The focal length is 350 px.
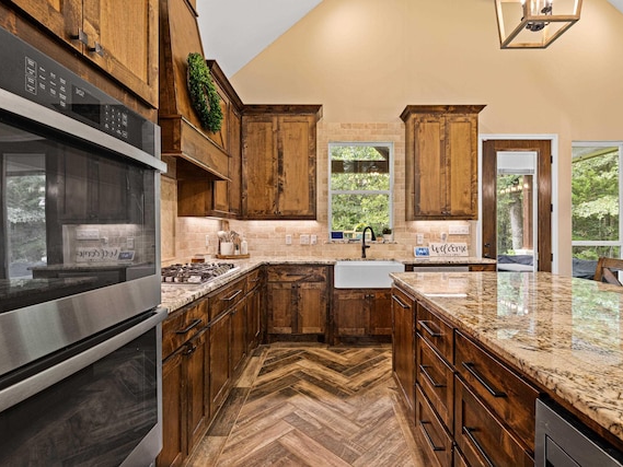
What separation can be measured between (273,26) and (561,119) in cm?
379

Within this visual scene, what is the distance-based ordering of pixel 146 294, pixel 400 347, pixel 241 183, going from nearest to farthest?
1. pixel 146 294
2. pixel 400 347
3. pixel 241 183

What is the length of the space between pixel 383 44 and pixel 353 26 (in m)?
0.45

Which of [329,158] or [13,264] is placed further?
[329,158]

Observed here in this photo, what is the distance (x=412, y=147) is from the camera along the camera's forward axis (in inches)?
161

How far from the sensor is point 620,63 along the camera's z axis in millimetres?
4351

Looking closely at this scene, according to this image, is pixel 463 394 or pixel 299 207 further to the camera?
pixel 299 207

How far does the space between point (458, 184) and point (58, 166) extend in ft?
12.9

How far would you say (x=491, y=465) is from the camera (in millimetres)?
1061

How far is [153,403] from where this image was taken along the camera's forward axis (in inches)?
50.0

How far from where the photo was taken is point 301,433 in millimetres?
2167

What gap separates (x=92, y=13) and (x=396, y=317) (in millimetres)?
2252

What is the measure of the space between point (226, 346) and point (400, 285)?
1.25 m

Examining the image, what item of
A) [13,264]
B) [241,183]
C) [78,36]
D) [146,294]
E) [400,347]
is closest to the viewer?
[13,264]

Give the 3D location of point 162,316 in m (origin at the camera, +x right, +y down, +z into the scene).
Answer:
(-0.54, 0.30, 1.30)

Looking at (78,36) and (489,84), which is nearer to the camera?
(78,36)

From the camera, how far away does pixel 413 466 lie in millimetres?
1849

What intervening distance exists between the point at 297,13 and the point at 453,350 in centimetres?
436

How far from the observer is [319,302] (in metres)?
3.80

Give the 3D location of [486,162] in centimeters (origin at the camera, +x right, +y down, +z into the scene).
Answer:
(224, -91, 437)

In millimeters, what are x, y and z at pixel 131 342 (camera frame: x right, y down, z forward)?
(-559, 342, 1118)

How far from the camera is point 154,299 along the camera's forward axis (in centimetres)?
125

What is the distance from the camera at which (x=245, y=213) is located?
13.5 feet
